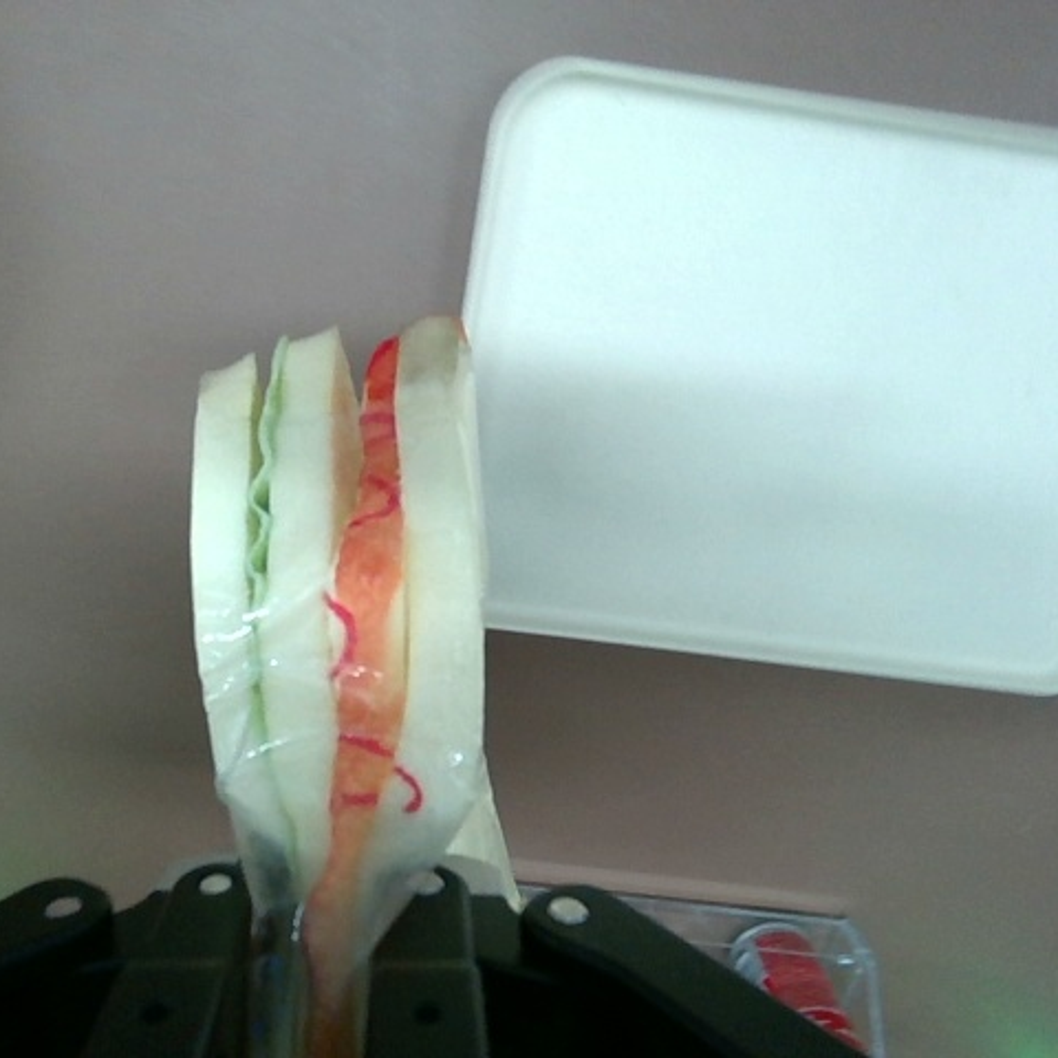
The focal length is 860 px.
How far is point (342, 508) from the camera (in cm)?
13.8
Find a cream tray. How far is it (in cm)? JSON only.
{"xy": [785, 375], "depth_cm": 40.9}
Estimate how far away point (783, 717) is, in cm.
48.6
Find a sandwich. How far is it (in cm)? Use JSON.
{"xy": [347, 629], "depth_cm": 12.7}
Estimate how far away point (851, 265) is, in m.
0.39
